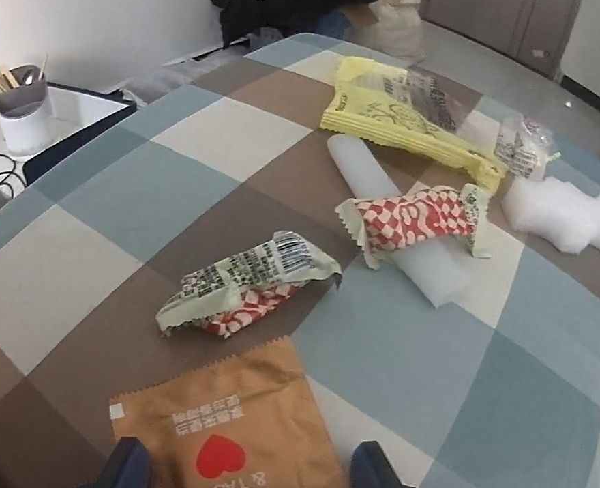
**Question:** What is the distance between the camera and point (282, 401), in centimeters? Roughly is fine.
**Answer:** 12 cm

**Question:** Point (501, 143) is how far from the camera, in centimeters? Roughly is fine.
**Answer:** 22 cm

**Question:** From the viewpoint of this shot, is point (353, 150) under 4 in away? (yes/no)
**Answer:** No

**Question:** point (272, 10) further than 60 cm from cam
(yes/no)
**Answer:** Yes

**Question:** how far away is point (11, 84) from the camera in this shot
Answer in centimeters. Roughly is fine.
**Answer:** 65 cm

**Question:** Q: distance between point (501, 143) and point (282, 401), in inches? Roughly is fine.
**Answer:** 8 in

